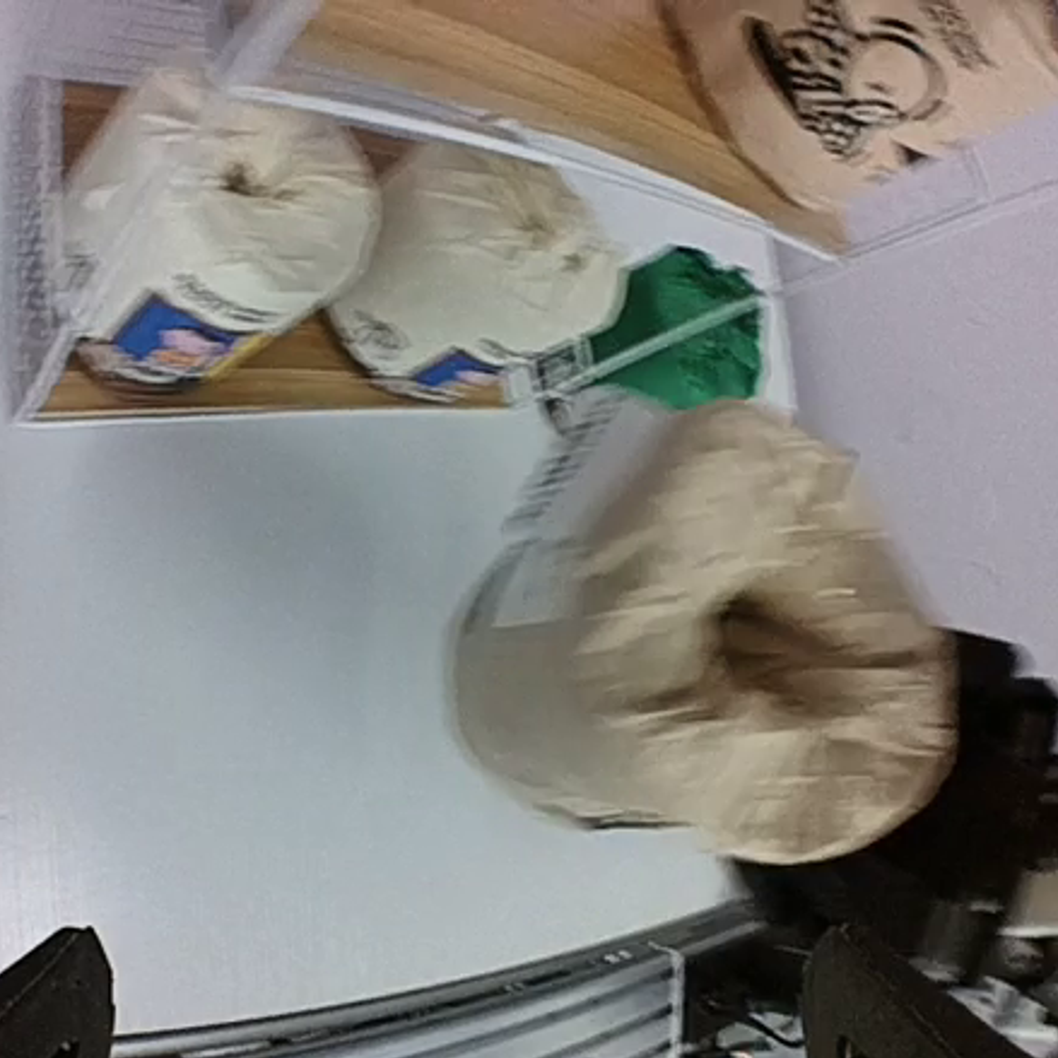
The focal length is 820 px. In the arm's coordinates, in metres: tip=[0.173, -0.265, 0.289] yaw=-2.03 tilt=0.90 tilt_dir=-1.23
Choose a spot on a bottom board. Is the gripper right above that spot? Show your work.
Bottom board: pixel (107, 398)
Where the gripper would land: (13, 768)
Error right in the image ≈ 0.031 m
Error up in the image ≈ 0.168 m
Image right, in the arm's axes = (cos(yaw), sin(yaw)) = (cos(-2.03), sin(-2.03)) = (-0.443, -0.896)
Image up, in the arm's axes = (-sin(yaw), cos(yaw)) = (0.896, -0.443)
Move = error right × image right + error up × image up = 0.031 × (-0.443, -0.896) + 0.168 × (0.896, -0.443) = (0.137, -0.102) m
Goal = tip + move = (0.173, -0.265) + (0.137, -0.102) = (0.310, -0.367) m
Length of the move = √(0.137² + (-0.102)²) = 0.171 m
Lined up (within 0.02 m)? 0.171 ≥ 0.02, so no
